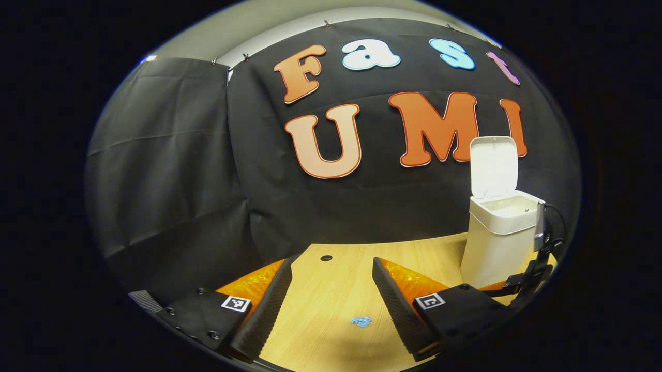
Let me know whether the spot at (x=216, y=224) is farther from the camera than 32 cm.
yes
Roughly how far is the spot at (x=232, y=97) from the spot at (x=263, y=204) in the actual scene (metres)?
0.628 m
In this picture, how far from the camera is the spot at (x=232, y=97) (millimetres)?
580 mm
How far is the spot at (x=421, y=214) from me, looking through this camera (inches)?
23.1 in
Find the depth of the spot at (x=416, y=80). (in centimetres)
42.1 cm
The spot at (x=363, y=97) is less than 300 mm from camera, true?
no
